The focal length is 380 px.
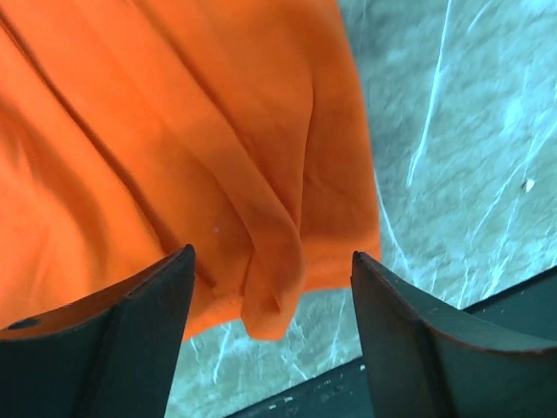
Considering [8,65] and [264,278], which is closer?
[8,65]

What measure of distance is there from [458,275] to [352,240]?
3.58 inches

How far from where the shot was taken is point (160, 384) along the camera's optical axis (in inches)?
4.39

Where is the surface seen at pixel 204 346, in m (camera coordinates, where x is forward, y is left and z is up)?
(0.204, 0.040, -0.075)

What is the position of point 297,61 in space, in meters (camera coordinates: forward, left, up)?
(0.153, -0.008, 0.060)

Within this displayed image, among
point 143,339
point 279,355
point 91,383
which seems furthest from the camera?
point 279,355

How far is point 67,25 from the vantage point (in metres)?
0.131

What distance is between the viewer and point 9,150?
13.6cm

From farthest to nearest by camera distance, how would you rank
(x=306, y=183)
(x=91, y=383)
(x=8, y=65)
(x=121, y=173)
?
(x=306, y=183) > (x=121, y=173) > (x=8, y=65) > (x=91, y=383)

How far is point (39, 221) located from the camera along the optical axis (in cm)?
14.7

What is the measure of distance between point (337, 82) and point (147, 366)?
0.127m

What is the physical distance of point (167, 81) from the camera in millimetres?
144

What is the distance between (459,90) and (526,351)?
17.0 centimetres

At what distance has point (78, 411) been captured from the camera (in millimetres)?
69

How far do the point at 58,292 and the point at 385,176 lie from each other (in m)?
0.161

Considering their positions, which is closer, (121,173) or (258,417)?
(121,173)

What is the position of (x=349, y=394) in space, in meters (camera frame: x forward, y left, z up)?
(0.246, -0.047, -0.124)

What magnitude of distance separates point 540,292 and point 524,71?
159 millimetres

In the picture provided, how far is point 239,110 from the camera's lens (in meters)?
0.154

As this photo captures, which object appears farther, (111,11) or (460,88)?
(460,88)

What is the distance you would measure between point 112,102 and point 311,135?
0.268 ft

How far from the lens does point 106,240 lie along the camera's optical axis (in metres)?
0.159

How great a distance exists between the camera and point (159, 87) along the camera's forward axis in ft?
0.477
